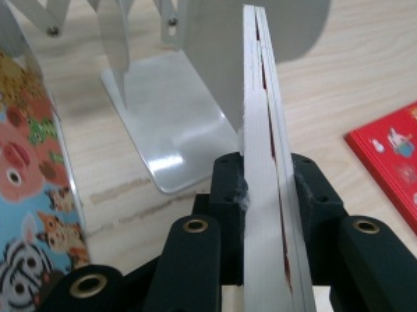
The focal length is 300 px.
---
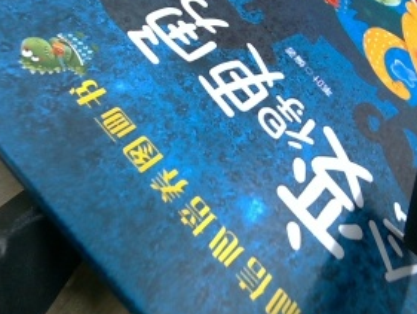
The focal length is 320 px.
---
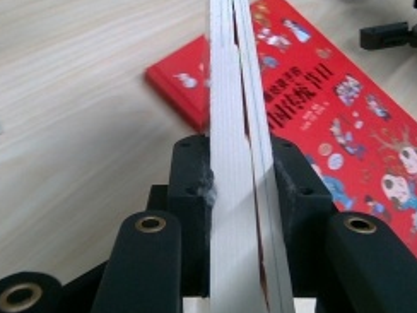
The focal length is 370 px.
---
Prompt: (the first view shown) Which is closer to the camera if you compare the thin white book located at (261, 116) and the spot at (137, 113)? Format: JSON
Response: {"value": "thin white book located at (261, 116)"}

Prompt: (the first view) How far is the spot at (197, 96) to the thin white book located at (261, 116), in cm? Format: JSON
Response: {"value_cm": 17.8}

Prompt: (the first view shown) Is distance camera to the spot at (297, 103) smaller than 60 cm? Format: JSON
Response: {"value": true}

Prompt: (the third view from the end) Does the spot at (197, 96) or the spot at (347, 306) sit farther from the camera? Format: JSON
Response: {"value": "spot at (197, 96)"}

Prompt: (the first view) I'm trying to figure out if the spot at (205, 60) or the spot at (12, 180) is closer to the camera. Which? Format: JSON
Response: {"value": "spot at (12, 180)"}

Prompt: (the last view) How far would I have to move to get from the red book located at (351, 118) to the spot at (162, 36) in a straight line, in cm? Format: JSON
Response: {"value_cm": 17.0}

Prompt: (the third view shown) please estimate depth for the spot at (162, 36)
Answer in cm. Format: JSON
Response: {"value_cm": 29.4}

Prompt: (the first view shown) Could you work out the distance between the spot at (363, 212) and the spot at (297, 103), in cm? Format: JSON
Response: {"value_cm": 12.4}

